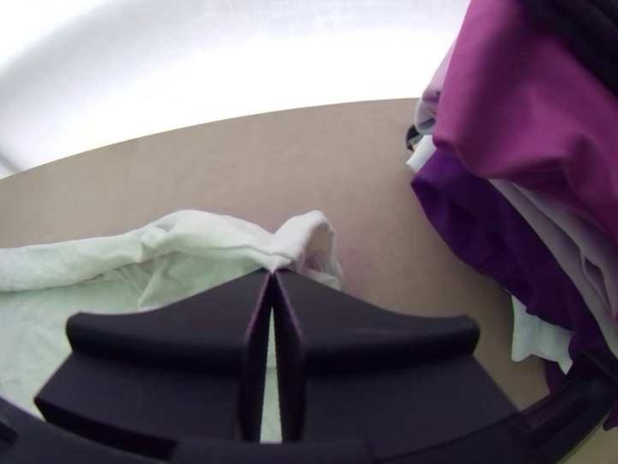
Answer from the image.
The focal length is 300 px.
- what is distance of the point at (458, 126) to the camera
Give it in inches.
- From the viewpoint of this photo, the point at (458, 126) is 3.3 inches away.
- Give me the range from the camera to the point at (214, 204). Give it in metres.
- The distance between the lens and the point at (214, 204) is 0.240 metres.
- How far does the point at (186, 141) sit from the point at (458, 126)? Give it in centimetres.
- The point at (186, 141) lies at a distance from the point at (458, 126) of about 25.8 centimetres.
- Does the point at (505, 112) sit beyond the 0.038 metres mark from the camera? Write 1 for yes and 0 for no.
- 1
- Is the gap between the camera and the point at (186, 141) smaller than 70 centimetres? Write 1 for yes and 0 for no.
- 1
